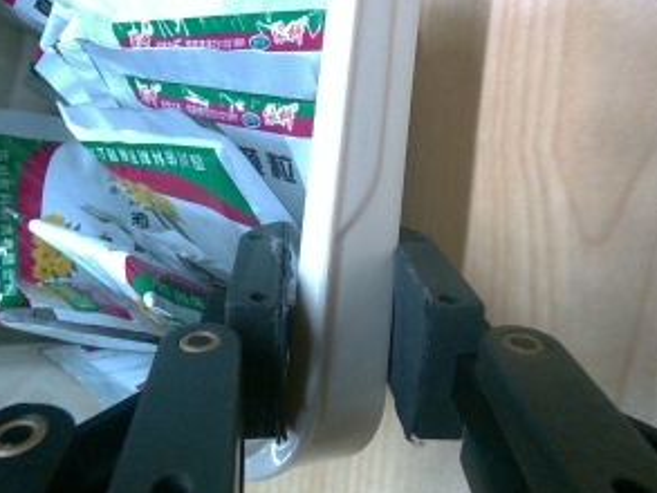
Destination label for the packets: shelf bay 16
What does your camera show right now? My dark gripper jaws are on either side of the wall of a pale plastic container holding white, green and dark-pink packets, with a light wood-grain surface beside it.
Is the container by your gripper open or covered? It is open, with the packets inside in plain view.
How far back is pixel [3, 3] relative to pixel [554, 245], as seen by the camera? With pixel [554, 245] set to zero depth, pixel [3, 3] sits at 1.5 inches.
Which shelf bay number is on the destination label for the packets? The label says shelf bay 16.
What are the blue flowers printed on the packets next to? The flowers printed on the packets are yellow, not blue, and they are next to a dark-pink band.
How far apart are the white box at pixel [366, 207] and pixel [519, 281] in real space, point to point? Measured in 3D, the distance from the white box at pixel [366, 207] to pixel [519, 281] is 1.9 inches.
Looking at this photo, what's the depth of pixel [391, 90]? The camera is separated from pixel [391, 90] by 3.7 inches.
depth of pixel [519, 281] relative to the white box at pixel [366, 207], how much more The distance from the camera to pixel [519, 281] exceeds that to the white box at pixel [366, 207] by 1.0 inches.
